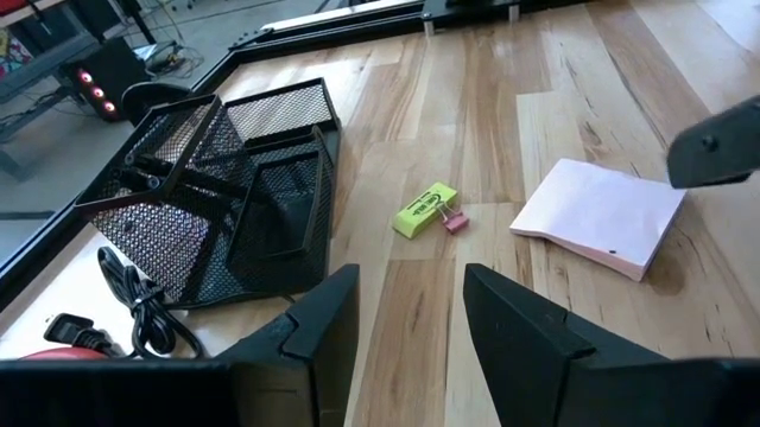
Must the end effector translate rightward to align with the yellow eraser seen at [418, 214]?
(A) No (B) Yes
B

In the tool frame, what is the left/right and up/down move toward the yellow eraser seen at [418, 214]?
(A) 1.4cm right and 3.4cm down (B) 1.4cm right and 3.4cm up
A

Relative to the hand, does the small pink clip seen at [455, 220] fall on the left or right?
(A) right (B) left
A

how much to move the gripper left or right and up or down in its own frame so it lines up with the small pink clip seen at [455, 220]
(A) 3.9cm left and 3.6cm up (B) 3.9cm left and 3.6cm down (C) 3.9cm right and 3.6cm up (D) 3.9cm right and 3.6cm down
D

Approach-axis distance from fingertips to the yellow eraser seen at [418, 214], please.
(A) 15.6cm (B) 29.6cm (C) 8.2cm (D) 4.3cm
A

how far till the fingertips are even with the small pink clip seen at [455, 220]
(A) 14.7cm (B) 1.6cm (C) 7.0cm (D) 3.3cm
A

